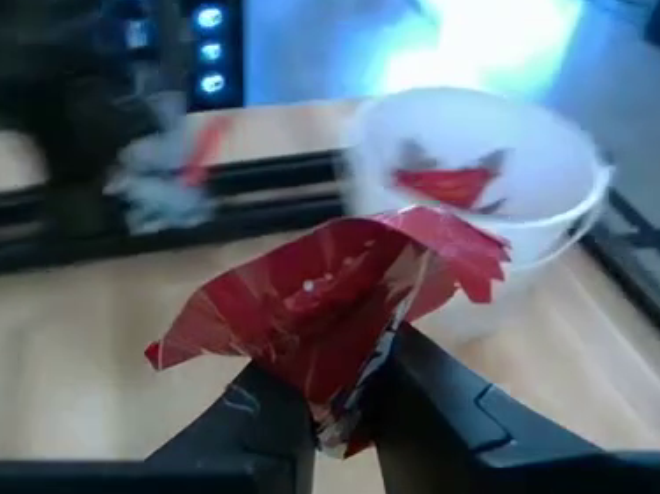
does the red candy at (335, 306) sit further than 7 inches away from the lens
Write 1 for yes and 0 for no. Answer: 0
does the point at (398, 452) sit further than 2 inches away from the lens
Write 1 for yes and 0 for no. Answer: 1
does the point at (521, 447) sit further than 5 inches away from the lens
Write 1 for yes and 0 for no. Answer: 0
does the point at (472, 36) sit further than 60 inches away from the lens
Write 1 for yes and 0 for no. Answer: 1
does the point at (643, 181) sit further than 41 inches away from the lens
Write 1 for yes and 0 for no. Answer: 1
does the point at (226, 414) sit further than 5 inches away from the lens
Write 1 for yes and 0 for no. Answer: 0
